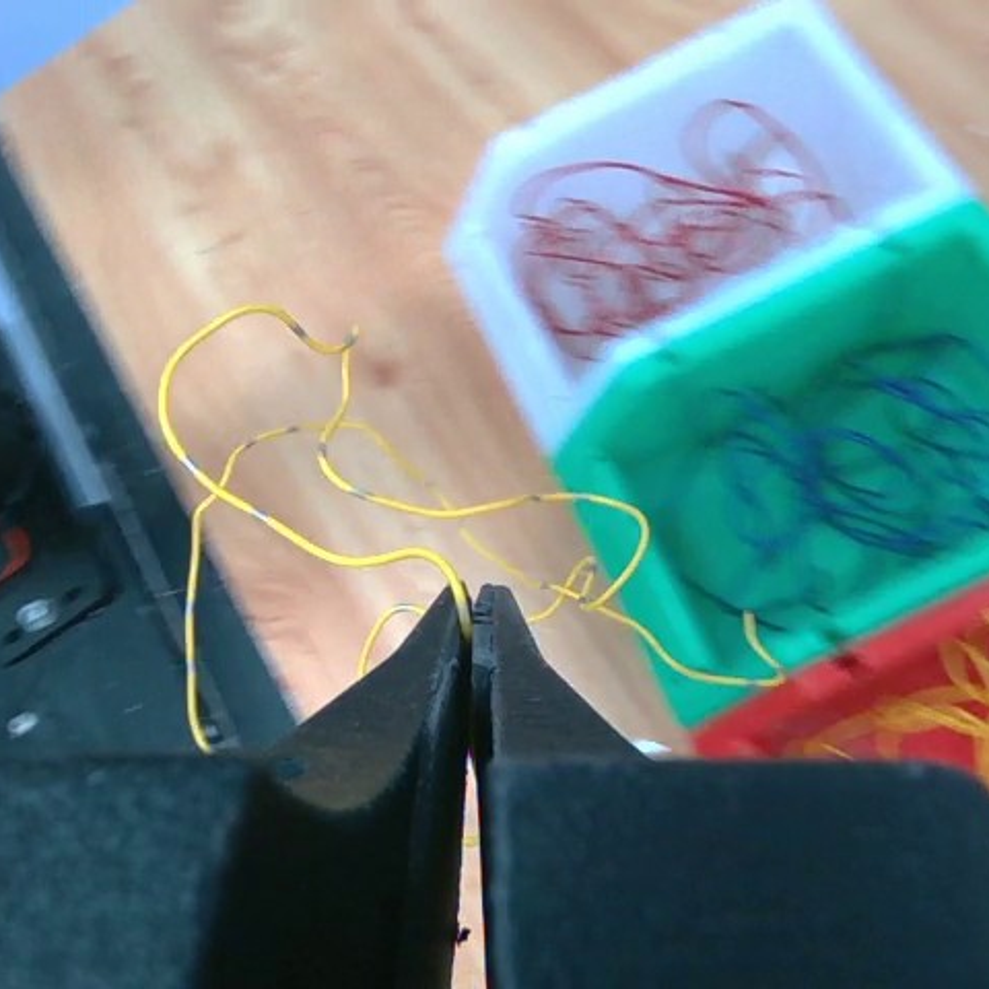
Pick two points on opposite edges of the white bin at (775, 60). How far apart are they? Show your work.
True span ≈ 18.6 cm
Edge pixels: (478, 323), (878, 77)
Apparent span = √((878 − 478)² + (323 − 77)²) = 470 px
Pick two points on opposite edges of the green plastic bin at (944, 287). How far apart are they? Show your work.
True span ≈ 11.8 cm
Edge pixels: (789, 289), (937, 597)
Apparent span = √((937 − 789)² + (597 − 289)²) = 342 px
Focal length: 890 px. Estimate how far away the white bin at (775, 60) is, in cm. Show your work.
Distance = focal length × true span / apparent span = 890 × 18.6 / 470 = 35.2 cm
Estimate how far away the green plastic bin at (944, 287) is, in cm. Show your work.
Distance = focal length × true span / apparent span = 890 × 11.8 / 342 = 30.7 cm
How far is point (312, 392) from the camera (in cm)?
44.3
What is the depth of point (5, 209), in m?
0.55
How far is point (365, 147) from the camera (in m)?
0.49
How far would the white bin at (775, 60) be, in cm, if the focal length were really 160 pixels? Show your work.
Distance = focal length × true span / apparent span = 160 × 18.6 / 470 = 6.3 cm
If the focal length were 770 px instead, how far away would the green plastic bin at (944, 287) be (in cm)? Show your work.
Distance = focal length × true span / apparent span = 770 × 11.8 / 342 = 26.6 cm
